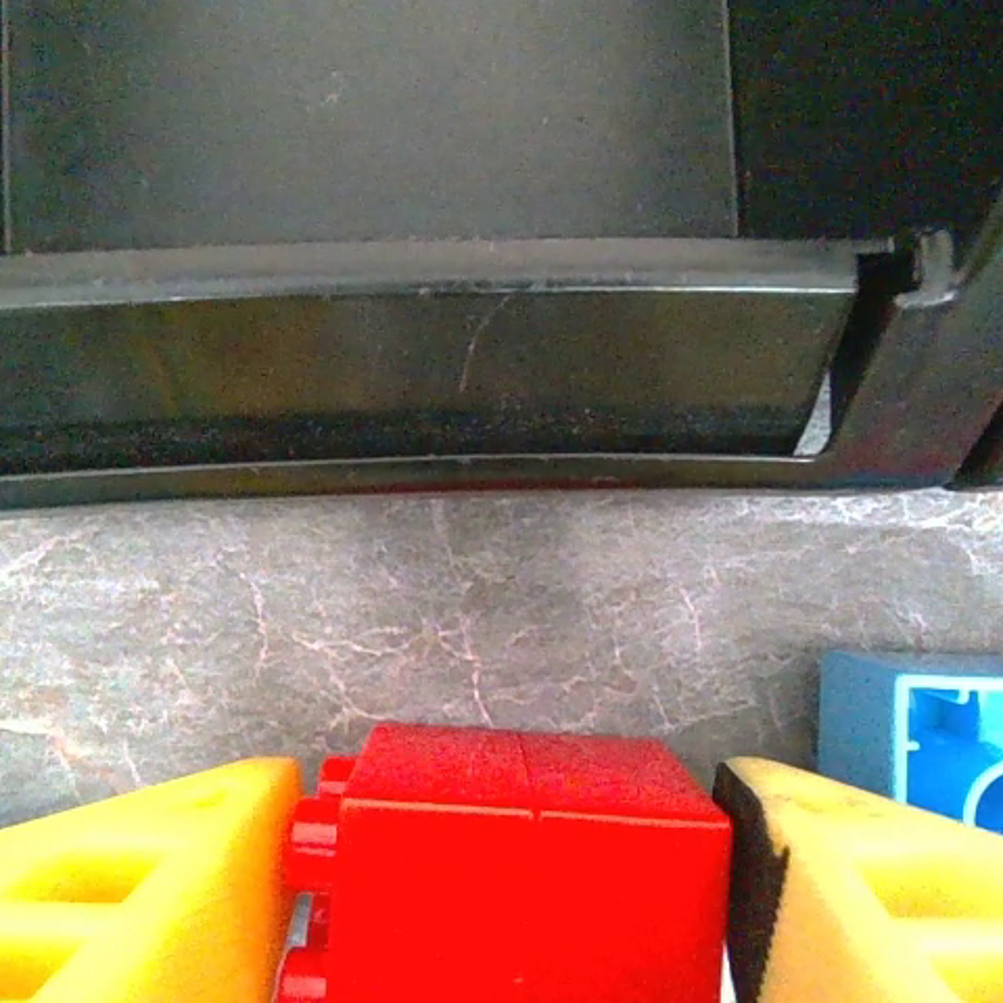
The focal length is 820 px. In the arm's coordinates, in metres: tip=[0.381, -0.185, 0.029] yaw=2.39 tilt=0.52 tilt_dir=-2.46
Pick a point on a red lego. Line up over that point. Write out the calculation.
Red lego: at (479, 866)
Spot straight below the gripper: (495, 807)
Error right in the image: about -0.002 m
Error up in the image: about -0.001 m
Image right, in the arm's axes = (cos(yaw), sin(yaw)) = (cos(2.39), sin(2.39)) = (-0.731, 0.683)
Image up, in the arm's axes = (-sin(yaw), cos(yaw)) = (-0.683, -0.731)
Move = error right * image right + error up * image up = -0.002 * (-0.731, 0.683) + (-0.001) * (-0.683, -0.731) = (0.002, -0.001) m
Target = tip + move = (0.381, -0.185) + (0.002, -0.001) = (0.383, -0.186) m
Distance to move = sqrt(0.002^2 + (-0.001)^2) = 0.002 m
Lined up before moving (within 0.02 m)? 0.002 < 0.02, so yes
